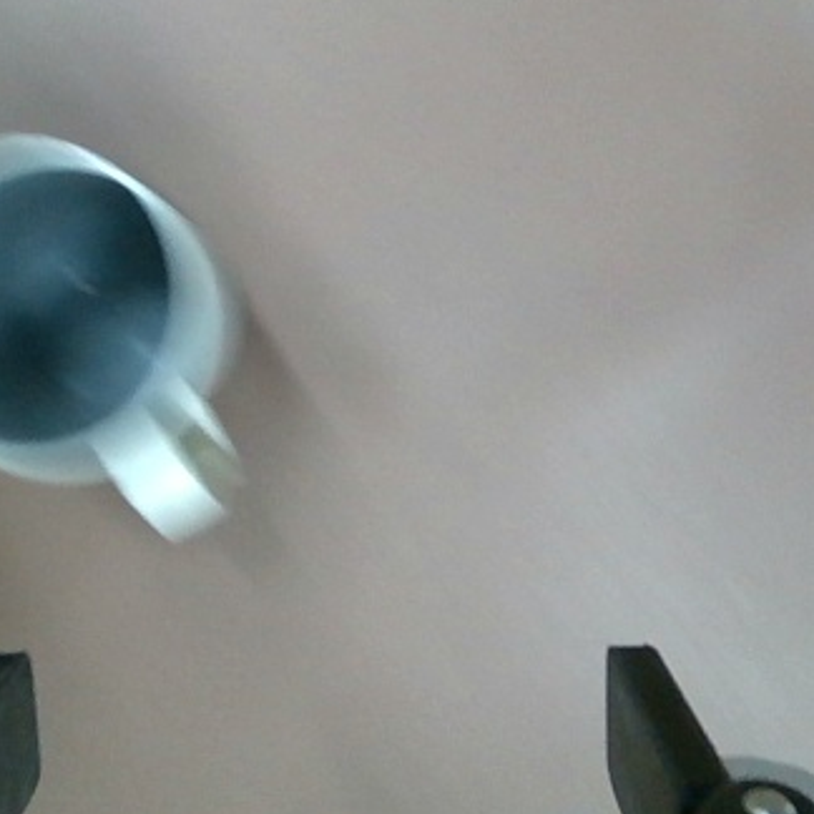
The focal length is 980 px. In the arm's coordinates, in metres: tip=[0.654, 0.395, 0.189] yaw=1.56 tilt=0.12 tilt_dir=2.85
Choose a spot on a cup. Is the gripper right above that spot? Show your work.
Cup: pixel (43, 307)
Where the gripper would land: (337, 472)
Error right in the picture ~ -0.097 m
Error up in the picture ~ 0.061 m
Picture right, in the arm's axes = (cos(yaw), sin(yaw)) = (cos(1.56), sin(1.56)) = (0.011, 1.000)
Picture up, in the arm's axes = (-sin(yaw), cos(yaw)) = (-1.000, 0.011)
Move = error right * picture right + error up * picture up = -0.097 * (0.011, 1.000) + 0.061 * (-1.000, 0.011) = (-0.062, -0.096) m
Target = tip + move = (0.654, 0.395) + (-0.062, -0.096) = (0.592, 0.299) m
Length of the move = sqrt((-0.062)**2 + (-0.096)**2) = 0.114 m
Lined up (within 0.02 m)? 0.114 >= 0.02, so no
